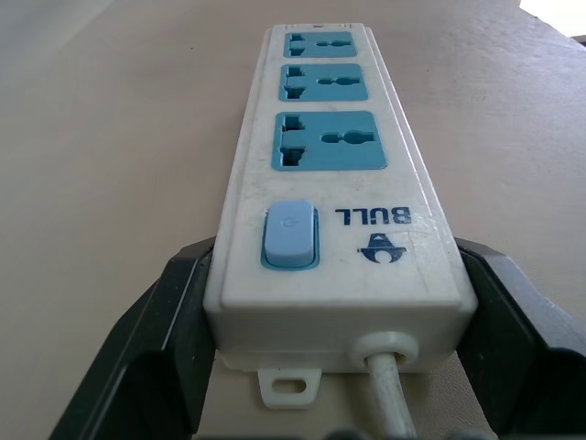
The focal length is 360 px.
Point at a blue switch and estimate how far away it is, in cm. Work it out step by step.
Position in the image: (290, 235)
Edges: (263, 234), (316, 234)
Size in the image = 316 - 263 = 53 px
Physical size ≈ 1.2 cm
Distance from the camera = focal length · physical size / size in the image = 360 · 1.2 / 53 = 8.2 cm
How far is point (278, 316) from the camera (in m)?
0.074
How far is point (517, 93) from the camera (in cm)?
18.8
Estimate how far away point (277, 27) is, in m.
0.188
